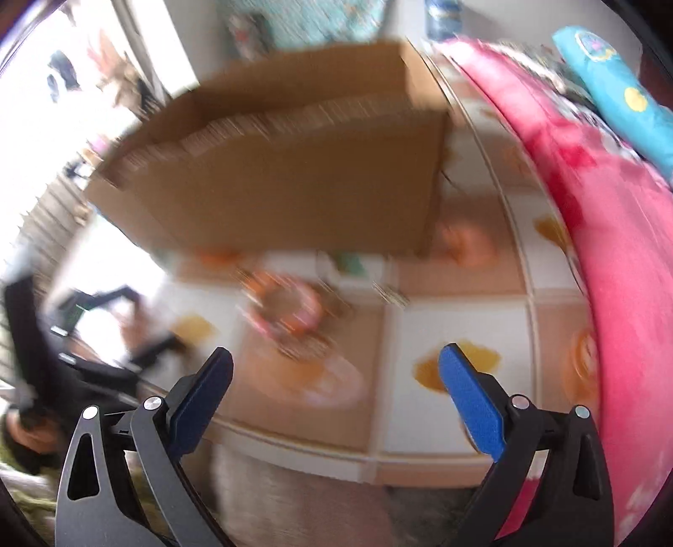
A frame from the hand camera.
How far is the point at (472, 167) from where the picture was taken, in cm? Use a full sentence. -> The point at (472, 167) appears at a camera distance of 20.0 cm.
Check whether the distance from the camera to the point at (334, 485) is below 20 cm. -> yes
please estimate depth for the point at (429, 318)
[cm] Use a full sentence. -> Looking through the camera, the point at (429, 318) is about 14.9 cm away.
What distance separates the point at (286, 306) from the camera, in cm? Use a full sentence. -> From the lens, the point at (286, 306) is about 17.1 cm away.
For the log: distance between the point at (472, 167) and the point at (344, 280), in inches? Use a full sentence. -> The 3D distance between the point at (472, 167) and the point at (344, 280) comes to 6.4 in.
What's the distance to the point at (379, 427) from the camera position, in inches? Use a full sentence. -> Measured from the camera, the point at (379, 427) is 4.9 in away.
